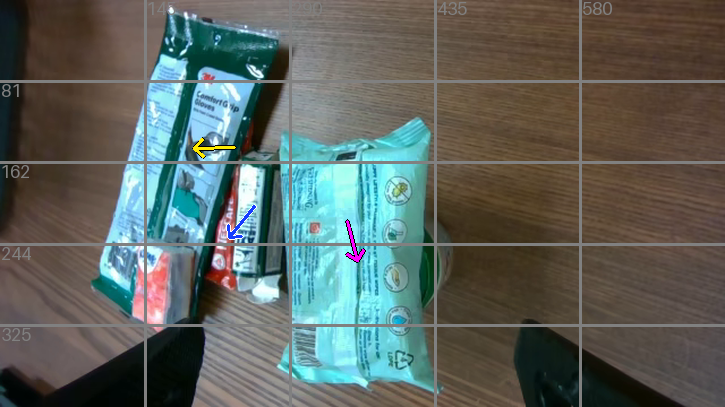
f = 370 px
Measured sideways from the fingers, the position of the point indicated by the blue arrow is 11 cm to the left.
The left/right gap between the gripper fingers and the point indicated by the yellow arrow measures 15 cm to the left.
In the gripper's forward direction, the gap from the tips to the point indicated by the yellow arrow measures 24 cm.
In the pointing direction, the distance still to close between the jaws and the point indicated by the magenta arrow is 7 cm.
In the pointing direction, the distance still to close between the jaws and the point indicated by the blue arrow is 20 cm.
